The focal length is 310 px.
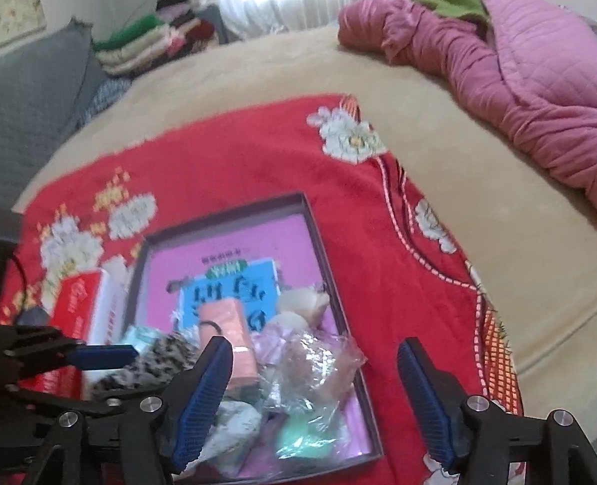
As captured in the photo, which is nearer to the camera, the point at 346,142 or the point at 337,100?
the point at 346,142

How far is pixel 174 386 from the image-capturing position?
0.276 ft

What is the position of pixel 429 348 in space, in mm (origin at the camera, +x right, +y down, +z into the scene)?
(115, 93, 244)

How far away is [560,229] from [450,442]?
0.395 m

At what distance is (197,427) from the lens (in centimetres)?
7.7

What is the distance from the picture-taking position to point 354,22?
2.728 feet

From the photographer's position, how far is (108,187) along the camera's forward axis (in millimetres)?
566

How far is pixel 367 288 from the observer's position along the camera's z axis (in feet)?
0.958

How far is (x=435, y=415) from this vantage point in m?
0.072

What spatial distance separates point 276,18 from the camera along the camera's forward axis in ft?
6.898

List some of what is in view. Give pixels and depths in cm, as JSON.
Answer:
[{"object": "blurred box", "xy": [339, 319], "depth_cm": 26.6}]

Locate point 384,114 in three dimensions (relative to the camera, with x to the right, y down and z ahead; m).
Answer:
(0.169, -0.259, 0.568)

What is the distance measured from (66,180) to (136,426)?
0.837m

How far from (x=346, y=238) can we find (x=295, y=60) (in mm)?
878

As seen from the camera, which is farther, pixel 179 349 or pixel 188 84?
pixel 188 84

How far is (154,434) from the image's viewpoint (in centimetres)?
6.4

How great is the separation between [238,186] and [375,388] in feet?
1.147

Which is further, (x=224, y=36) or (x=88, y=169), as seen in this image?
(x=224, y=36)
